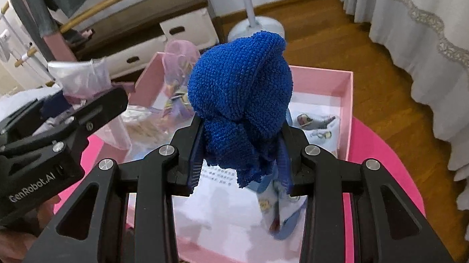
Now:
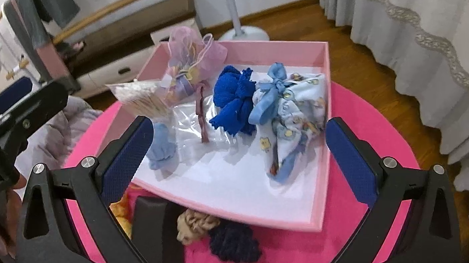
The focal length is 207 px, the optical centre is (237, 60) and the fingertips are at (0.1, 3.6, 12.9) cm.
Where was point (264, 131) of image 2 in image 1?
[264, 194]
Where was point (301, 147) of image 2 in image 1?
[306, 206]
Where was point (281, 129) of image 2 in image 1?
[283, 190]
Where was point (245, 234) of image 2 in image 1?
out of view
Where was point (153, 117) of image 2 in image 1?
[144, 143]
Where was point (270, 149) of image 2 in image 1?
[270, 209]
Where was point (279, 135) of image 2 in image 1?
[281, 195]
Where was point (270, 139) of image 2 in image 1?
[270, 200]
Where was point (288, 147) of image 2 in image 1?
[291, 209]
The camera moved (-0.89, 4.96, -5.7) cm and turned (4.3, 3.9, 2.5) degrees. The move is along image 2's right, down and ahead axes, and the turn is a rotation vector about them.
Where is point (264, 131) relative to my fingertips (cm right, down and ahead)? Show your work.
In image 1: (264, 194)
Lens distortion: too large to triangulate
Depth by eye ≈ 20.0 cm
Right of the camera ≈ 2.7 cm
Down from the camera ≈ 7.2 cm
Offset = (right, down, depth) - fingertips = (2.7, 7.2, 20.0) - (0.1, 3.6, 12.9) = (2.6, 3.6, 7.1) cm
Would closing now pinch that exact spot? no
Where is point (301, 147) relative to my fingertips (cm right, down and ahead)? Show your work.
In image 1: (306, 206)
Lens distortion: too large to triangulate
Depth by eye ≈ 19.8 cm
Right of the camera ≈ 6.8 cm
Down from the camera ≈ 9.3 cm
Offset = (right, down, depth) - fingertips = (6.8, 9.3, 19.8) - (0.1, 3.6, 12.9) = (6.7, 5.7, 6.9) cm
Would closing now pinch that exact spot? no
